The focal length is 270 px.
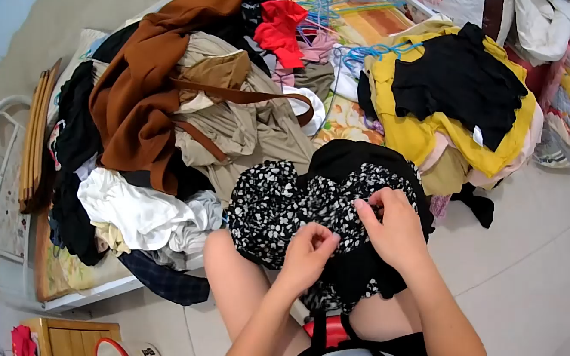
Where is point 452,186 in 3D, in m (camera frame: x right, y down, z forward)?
(0.429, 0.012, 0.585)

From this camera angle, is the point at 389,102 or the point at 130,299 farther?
the point at 130,299

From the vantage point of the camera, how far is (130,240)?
515mm

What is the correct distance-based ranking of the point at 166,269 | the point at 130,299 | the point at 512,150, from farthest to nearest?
1. the point at 130,299
2. the point at 166,269
3. the point at 512,150

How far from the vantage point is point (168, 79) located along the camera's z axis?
19.59 inches

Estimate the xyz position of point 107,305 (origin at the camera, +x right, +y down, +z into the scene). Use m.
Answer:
(-0.943, 0.608, 1.017)

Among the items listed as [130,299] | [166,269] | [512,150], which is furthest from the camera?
[130,299]

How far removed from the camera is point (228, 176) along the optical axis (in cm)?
59.2

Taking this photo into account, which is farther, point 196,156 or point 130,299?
point 130,299

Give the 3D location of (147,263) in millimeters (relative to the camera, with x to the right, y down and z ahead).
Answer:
(-362, 206, 591)

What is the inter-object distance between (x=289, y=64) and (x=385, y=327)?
0.644m

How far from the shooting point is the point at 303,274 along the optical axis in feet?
1.153

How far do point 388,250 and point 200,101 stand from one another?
18.11 inches

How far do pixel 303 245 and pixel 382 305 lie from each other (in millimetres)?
184

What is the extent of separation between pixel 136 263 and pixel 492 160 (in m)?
0.903

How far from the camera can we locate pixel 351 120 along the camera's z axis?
0.660m

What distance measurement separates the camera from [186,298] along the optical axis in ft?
2.379

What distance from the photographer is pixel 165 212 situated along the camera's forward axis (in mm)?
538

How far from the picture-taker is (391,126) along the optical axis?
556mm

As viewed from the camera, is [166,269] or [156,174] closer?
[156,174]

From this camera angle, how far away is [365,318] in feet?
1.341

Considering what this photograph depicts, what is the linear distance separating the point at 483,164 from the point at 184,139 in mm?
653

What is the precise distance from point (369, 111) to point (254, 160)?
310 mm
